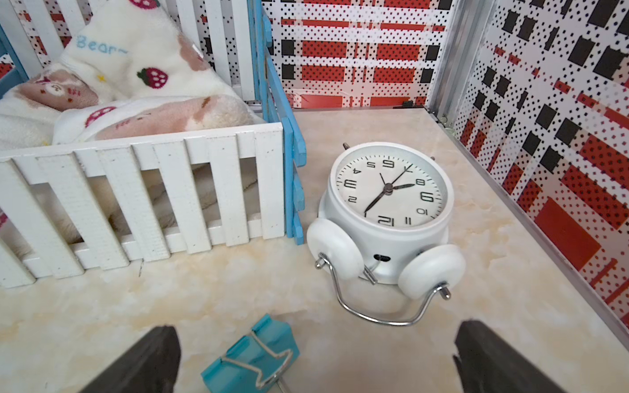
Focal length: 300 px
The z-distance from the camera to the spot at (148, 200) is 21 cm.
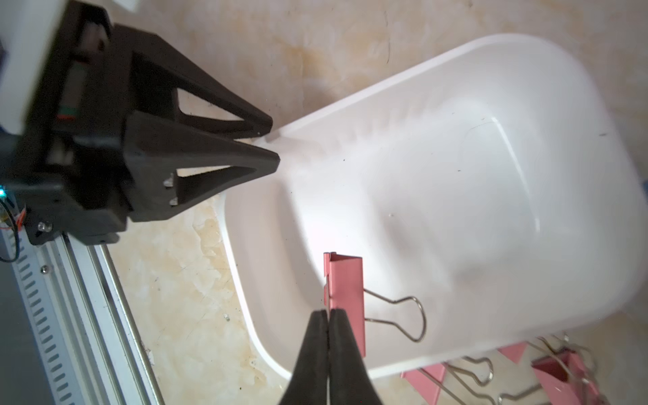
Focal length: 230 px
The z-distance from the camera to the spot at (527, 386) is 18 cm.
